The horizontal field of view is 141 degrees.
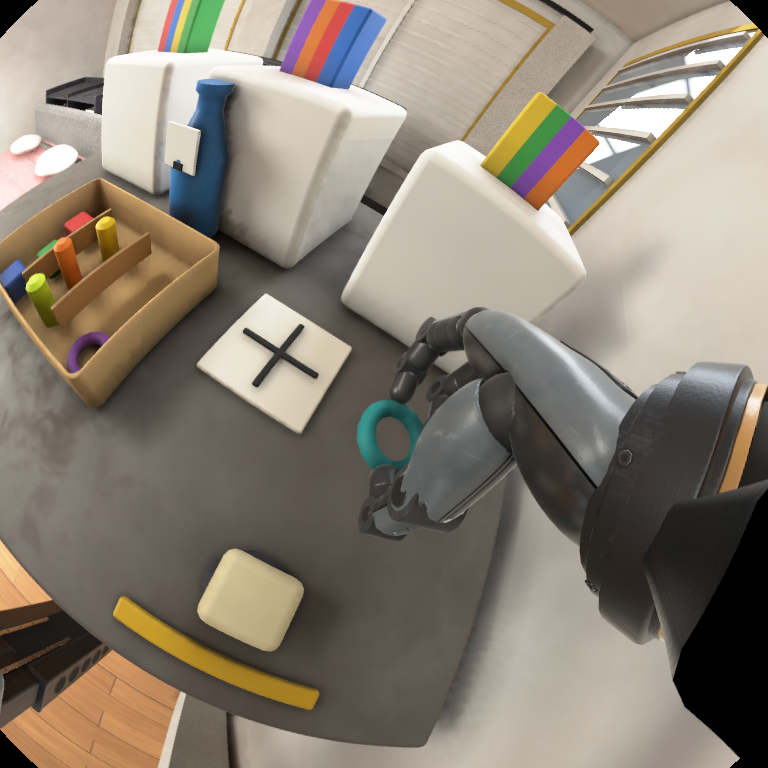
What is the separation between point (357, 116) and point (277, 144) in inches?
2.76

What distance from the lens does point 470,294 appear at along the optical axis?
0.25m

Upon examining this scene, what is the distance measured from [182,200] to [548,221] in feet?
1.10

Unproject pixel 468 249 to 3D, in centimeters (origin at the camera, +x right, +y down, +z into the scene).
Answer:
(6.5, -10.4, 21.9)

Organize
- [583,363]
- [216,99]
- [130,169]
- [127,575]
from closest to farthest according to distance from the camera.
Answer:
[583,363] → [127,575] → [216,99] → [130,169]

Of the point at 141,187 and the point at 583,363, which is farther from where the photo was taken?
the point at 141,187

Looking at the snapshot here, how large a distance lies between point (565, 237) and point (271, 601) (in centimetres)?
34.3

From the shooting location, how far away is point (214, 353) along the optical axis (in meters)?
0.22

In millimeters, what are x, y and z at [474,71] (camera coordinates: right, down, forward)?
(529, -1826, 1105)

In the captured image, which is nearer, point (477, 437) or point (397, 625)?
point (477, 437)

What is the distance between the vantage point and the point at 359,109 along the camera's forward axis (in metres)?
0.17

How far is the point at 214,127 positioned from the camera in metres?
0.17

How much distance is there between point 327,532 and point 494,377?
173mm

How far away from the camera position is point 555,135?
166 millimetres

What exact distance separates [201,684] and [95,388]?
0.21 meters

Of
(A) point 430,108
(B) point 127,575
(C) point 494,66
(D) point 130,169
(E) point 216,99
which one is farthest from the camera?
(A) point 430,108

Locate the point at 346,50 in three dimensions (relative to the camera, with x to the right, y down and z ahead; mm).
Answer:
(-32, -288, 156)

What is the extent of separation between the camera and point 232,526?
0.576ft

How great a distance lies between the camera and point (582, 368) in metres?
0.07

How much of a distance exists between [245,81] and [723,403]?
326 mm

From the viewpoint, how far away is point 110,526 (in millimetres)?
133

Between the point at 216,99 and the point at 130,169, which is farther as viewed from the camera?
the point at 130,169

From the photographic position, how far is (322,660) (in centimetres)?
15.2
